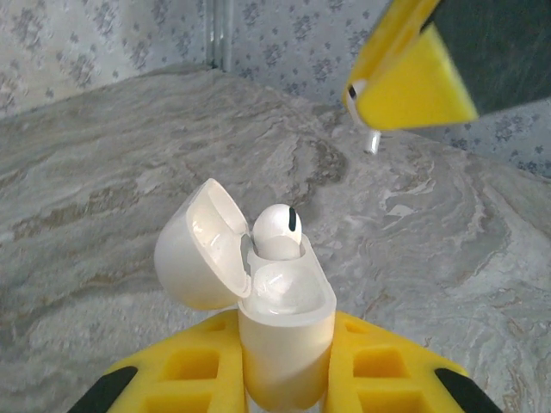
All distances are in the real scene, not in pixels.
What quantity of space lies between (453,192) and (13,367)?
1.583 ft

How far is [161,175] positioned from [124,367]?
1.162 ft

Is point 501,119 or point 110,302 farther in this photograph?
point 501,119

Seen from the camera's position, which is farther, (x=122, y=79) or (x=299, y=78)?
(x=299, y=78)

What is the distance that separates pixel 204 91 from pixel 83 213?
33.9 cm

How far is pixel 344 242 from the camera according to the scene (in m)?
0.349

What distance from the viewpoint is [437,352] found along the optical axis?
10.50 inches

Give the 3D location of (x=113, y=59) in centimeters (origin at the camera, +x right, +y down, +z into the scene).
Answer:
(-27.4, -24.3, 55.1)

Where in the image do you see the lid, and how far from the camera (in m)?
(203, 250), 0.061 m

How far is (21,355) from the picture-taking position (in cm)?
22.4

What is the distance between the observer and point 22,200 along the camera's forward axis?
13.18 inches

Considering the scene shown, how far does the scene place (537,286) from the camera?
337 mm

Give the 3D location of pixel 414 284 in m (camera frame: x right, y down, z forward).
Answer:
(0.128, 0.073, 0.318)

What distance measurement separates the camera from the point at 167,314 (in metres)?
0.262

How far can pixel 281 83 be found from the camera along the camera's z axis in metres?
0.728

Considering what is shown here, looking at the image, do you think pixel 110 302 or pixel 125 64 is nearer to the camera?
pixel 110 302

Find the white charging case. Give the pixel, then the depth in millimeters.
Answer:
[285,314], 68 millimeters

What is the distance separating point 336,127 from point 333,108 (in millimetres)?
74

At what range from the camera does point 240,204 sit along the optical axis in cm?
37.3
